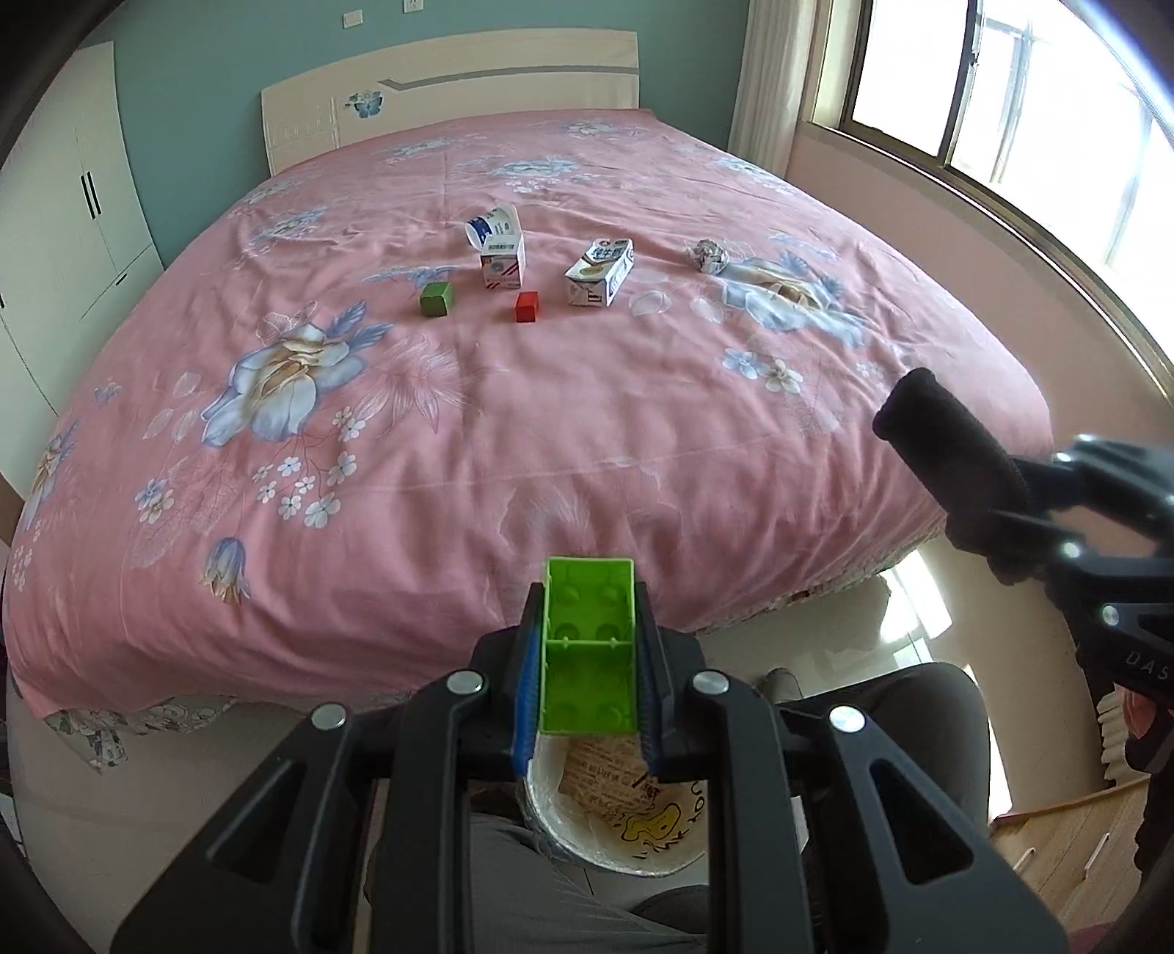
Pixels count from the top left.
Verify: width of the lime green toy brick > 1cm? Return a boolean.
true
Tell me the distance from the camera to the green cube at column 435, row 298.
about 43cm
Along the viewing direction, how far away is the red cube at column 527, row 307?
about 43cm
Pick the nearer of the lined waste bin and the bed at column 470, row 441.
the bed
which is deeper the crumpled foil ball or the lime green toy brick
the crumpled foil ball
